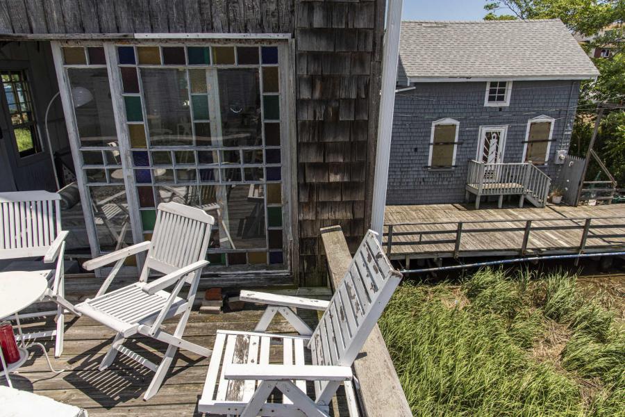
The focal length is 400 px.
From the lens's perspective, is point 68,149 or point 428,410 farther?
point 68,149

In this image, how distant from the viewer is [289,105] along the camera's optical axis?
9.64 feet

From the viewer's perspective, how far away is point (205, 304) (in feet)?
9.97

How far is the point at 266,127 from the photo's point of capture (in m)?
3.07

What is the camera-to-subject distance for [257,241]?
3408mm

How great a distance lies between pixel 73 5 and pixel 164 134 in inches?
38.9

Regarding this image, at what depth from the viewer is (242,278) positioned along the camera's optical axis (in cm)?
336

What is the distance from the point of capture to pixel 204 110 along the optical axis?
301 centimetres

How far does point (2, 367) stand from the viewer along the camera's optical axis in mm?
2182

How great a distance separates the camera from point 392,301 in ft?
15.3

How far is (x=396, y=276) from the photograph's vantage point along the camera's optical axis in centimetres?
165

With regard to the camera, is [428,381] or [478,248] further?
[478,248]

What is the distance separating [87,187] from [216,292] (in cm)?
132

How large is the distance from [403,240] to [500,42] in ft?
21.5

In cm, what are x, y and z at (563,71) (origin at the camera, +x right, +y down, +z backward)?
(611, -332, -968)

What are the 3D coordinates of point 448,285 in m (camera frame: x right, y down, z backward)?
(2.01, 1.15, -5.89)

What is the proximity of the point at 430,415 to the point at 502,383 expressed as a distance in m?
0.93

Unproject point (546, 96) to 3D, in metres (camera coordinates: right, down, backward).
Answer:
(5.93, -2.82, -10.06)

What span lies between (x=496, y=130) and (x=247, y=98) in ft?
29.3

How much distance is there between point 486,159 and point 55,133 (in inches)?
375

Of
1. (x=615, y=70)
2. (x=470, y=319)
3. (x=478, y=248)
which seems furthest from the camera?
(x=615, y=70)

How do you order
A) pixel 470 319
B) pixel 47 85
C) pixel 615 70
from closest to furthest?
1. pixel 470 319
2. pixel 47 85
3. pixel 615 70

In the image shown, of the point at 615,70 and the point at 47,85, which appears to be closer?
the point at 47,85
